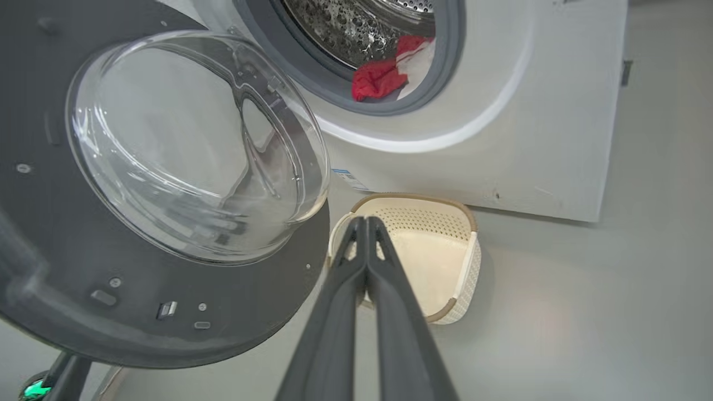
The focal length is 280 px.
lens-to-spot at <634, 275> distance:
34.8 centimetres
the spot at <560, 319> distance from lens:
38.5 centimetres
how much farther the spot at <619, 284> is than the spot at <634, 368>:
5.2 centimetres
depth to the spot at <555, 304>:
39.9 centimetres
the spot at <629, 359> camera depth:
31.0 centimetres
the spot at <644, 319> range from camera:
31.8 centimetres
